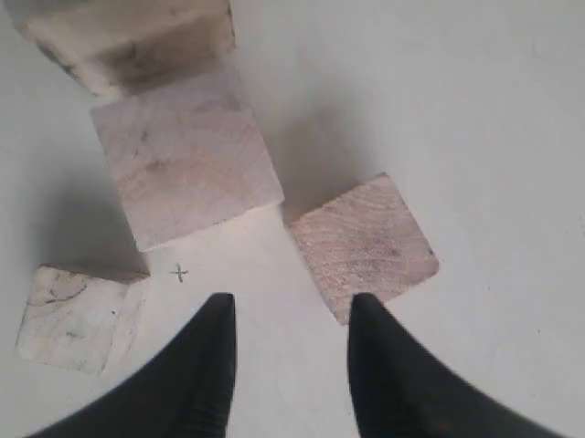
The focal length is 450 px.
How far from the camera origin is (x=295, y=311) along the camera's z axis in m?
0.234

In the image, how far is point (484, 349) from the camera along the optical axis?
0.238 m

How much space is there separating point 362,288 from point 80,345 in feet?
0.396

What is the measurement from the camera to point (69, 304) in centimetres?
19.2

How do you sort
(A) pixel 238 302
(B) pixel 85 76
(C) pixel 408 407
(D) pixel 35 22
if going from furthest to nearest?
(A) pixel 238 302, (B) pixel 85 76, (D) pixel 35 22, (C) pixel 408 407

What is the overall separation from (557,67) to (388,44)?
93mm

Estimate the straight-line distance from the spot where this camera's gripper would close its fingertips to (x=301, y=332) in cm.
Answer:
11.9

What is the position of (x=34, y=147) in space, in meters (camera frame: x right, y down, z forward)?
(-0.133, -0.028, 0.236)

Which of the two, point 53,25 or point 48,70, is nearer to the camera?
point 53,25

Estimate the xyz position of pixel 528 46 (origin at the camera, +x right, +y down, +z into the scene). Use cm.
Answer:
(13.0, -8.5, 24.9)

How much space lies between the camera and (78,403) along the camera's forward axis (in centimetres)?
22.7

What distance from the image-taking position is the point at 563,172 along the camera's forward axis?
245 millimetres

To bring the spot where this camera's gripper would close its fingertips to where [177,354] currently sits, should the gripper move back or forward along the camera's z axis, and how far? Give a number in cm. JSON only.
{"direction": "back", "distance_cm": 3.5}

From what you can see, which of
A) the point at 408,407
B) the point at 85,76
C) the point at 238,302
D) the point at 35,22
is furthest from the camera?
the point at 238,302

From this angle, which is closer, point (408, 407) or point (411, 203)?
point (408, 407)

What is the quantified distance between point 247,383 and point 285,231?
8.0 centimetres

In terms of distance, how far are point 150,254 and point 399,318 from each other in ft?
0.440

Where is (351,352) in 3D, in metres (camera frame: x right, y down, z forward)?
(0.015, 0.038, 0.114)

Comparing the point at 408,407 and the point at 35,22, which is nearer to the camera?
the point at 408,407

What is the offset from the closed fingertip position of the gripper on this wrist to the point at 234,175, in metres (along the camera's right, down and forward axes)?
(-0.022, -0.042, 0.061)

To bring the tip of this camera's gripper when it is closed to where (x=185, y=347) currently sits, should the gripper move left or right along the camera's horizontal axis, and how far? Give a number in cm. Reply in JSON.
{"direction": "left", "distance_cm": 2.0}

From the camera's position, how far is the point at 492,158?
244 millimetres

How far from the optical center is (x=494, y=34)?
9.79 inches

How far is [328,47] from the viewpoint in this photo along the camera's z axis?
0.804 feet

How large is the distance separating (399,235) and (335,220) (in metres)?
0.028

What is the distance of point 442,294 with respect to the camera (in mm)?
238

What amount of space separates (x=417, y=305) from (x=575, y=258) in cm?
8.9
